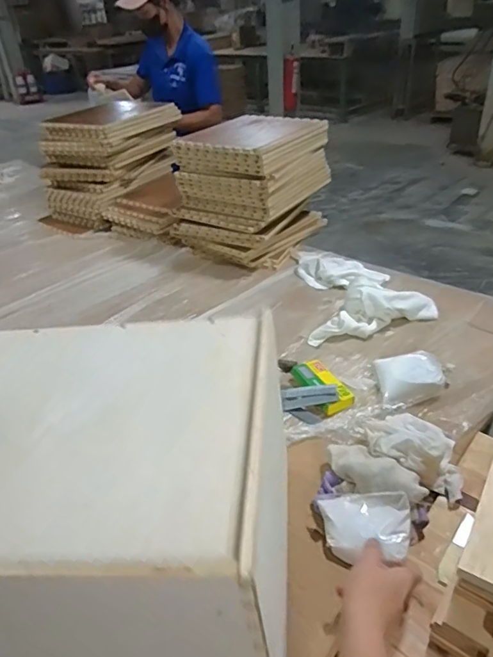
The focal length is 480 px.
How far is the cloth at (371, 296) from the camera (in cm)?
115.0
